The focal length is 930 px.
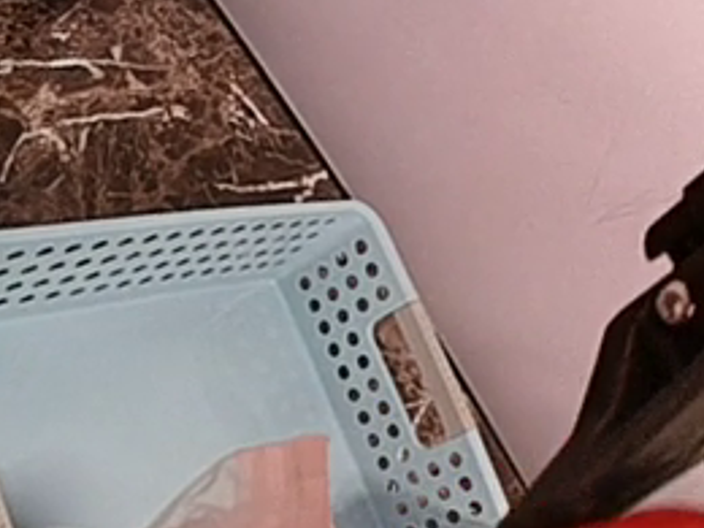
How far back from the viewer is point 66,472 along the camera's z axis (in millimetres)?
411

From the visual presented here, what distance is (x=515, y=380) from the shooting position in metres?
0.739

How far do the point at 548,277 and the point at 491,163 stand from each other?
0.095 meters

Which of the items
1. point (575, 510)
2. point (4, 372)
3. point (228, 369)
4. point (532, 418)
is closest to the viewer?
point (575, 510)

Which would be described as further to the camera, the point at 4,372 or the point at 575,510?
the point at 4,372

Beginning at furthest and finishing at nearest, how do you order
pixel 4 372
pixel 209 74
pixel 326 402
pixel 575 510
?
pixel 209 74 → pixel 326 402 → pixel 4 372 → pixel 575 510

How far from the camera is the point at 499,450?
27.37 inches

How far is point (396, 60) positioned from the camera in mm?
709

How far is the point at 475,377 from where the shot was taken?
755 millimetres

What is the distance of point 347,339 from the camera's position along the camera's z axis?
552 millimetres

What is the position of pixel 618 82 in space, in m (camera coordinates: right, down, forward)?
(0.190, -0.125, 0.630)

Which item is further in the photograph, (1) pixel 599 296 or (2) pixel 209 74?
(1) pixel 599 296

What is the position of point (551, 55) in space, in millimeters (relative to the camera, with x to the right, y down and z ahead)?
(146, -147, 649)

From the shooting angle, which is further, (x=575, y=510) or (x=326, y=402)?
(x=326, y=402)

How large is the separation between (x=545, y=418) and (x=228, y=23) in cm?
39.7

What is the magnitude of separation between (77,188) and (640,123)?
0.385m

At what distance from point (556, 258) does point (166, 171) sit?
0.996 feet

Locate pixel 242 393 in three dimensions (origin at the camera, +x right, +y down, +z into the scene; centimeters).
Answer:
(-6.1, 7.3, 51.5)

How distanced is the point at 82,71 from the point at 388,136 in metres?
0.267

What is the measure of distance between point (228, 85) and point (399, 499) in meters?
0.308

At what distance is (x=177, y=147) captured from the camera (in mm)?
576

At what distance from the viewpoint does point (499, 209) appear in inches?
27.75

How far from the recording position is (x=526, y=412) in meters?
0.743
